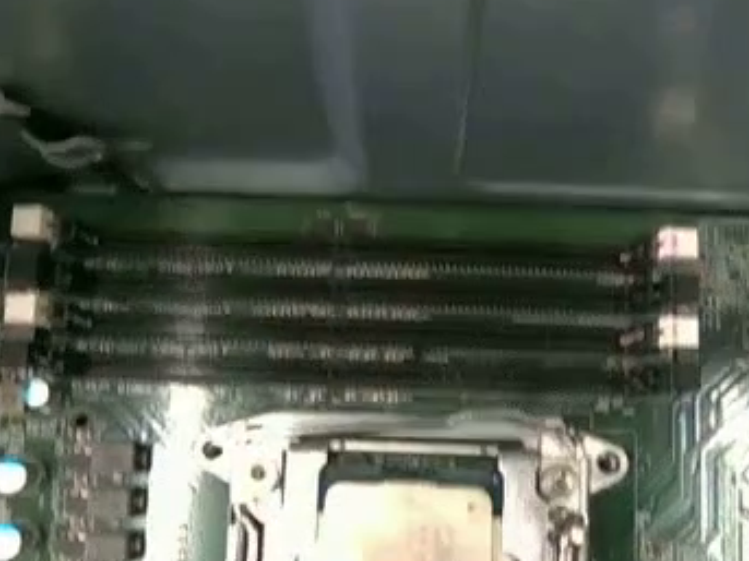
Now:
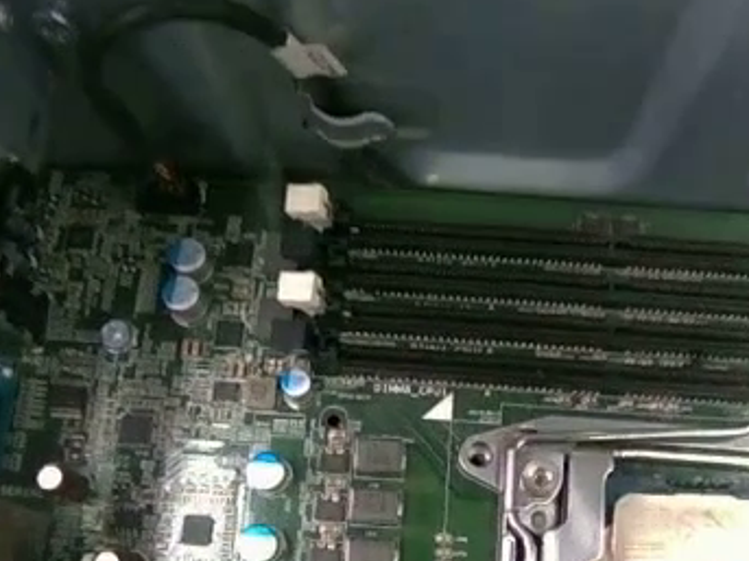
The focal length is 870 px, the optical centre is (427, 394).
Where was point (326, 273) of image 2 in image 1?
[57, 290]
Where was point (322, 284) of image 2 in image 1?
[50, 302]
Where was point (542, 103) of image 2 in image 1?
[237, 124]
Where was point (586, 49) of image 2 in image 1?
[244, 84]
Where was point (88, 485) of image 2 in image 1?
out of view
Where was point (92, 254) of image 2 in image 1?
out of view
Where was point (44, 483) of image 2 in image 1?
out of view
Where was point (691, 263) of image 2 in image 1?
[415, 258]
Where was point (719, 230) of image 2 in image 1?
[444, 225]
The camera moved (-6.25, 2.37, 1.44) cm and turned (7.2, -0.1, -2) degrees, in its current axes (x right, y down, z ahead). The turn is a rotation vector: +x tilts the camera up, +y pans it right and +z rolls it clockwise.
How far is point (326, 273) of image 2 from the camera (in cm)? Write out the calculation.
In image 1: (57, 290)
Lens distortion: small
With the camera's turn undone = (57, 290) rotated by (-7.2, 0.1, 2) degrees = (64, 387)
Disparity in x = 64 − 326 = -262 px
Pixels from centre = 64 − 427 = -363 px
Depth = (focal length × move right − pixels from centre × move ahead) / disparity = (870 × (-6.25) − (-363) × 1.44) / (-262) = (-5437.5 − (-522.72)) / (-262) = -4914.78 / (-262) = 18.8 cm
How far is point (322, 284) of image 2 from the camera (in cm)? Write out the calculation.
In image 1: (50, 302)
Lens distortion: small
With the camera's turn undone = (50, 302) rotated by (-7.2, 0.1, 2) degrees = (56, 399)
Disparity in x = 56 − 322 = -266 px
Pixels from centre = 56 − 427 = -371 px
Depth = (focal length × move right − pixels from centre × move ahead) / disparity = (870 × (-6.25) − (-371) × 1.44) / (-266) = (-5437.5 − (-534.24)) / (-266) = -4903.26 / (-266) = 18.4 cm
